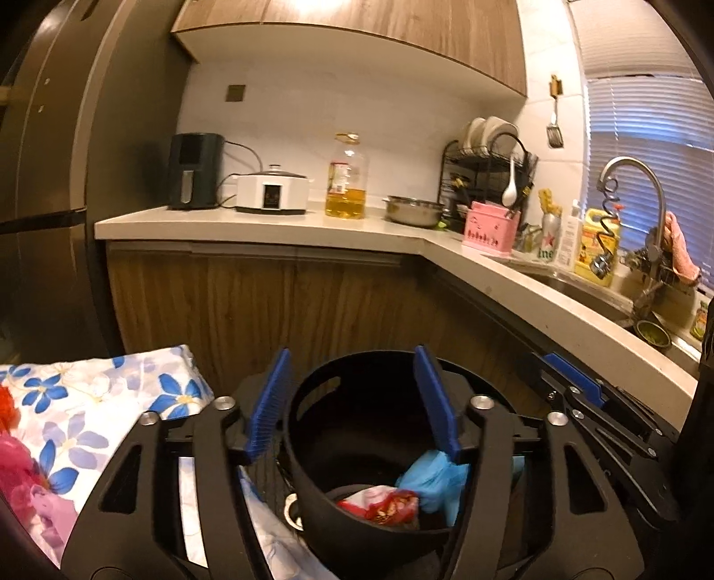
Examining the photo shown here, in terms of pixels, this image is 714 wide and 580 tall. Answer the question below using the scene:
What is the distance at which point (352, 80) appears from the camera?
3.359 feet

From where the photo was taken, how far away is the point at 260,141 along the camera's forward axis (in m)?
1.042

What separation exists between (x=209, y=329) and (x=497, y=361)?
746 millimetres

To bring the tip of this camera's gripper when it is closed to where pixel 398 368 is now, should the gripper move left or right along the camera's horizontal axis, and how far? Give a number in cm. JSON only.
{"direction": "right", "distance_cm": 5.5}

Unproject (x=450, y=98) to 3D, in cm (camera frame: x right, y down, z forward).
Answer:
(51.1, -98.1, 112.8)

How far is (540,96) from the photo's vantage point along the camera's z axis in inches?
30.27

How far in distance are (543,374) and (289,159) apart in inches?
47.91

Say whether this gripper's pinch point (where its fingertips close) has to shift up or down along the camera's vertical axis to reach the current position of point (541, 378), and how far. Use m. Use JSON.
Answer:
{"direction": "down", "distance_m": 0.018}

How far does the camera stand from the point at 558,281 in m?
0.674

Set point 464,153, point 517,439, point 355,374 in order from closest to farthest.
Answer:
1. point 517,439
2. point 355,374
3. point 464,153

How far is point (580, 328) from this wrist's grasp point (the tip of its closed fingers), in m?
0.314

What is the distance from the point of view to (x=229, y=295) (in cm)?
69.4

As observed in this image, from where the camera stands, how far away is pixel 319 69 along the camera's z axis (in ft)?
3.198

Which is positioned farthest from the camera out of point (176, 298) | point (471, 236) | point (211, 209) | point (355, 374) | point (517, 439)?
point (211, 209)

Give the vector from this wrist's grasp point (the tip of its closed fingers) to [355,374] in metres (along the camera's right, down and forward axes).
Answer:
(0.002, 0.071, 0.177)

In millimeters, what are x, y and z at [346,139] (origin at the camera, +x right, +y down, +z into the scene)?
(-27, -557, 943)

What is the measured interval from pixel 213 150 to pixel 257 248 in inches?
21.51

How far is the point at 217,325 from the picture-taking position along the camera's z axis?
0.713m

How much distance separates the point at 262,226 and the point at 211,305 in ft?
0.892

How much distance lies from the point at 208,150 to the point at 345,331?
0.841 m

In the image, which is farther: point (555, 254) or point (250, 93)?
point (250, 93)

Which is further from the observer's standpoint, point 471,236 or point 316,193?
point 316,193

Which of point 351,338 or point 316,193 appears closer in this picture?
point 351,338

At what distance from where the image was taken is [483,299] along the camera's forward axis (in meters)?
0.497

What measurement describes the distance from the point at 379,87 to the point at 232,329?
4.021 feet

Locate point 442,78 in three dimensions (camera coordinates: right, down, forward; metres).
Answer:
(0.412, -0.962, 0.954)

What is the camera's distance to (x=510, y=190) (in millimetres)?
845
